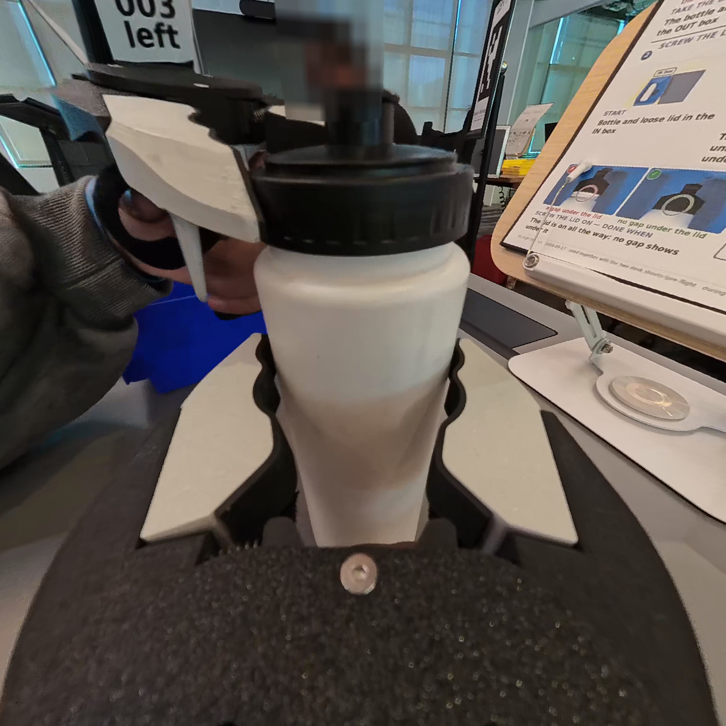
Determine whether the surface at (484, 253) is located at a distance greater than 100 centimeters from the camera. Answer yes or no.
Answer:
Yes
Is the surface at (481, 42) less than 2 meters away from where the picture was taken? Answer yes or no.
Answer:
No
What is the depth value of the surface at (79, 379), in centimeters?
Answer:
22.2 centimeters
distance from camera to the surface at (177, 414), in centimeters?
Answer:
8.4 centimeters
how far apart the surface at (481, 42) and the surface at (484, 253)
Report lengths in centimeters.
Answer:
469.9 centimeters
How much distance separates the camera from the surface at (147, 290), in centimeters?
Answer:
21.0 centimeters
